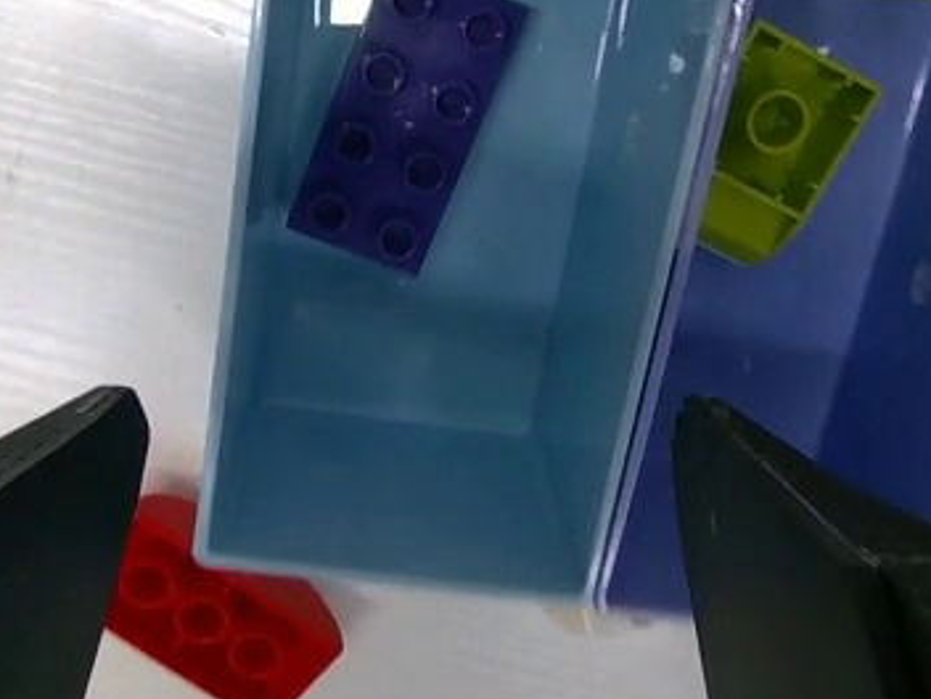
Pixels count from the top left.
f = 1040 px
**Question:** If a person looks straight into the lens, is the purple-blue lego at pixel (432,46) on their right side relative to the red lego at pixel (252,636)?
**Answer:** no

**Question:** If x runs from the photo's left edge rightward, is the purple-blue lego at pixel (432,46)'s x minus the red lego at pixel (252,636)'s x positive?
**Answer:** yes

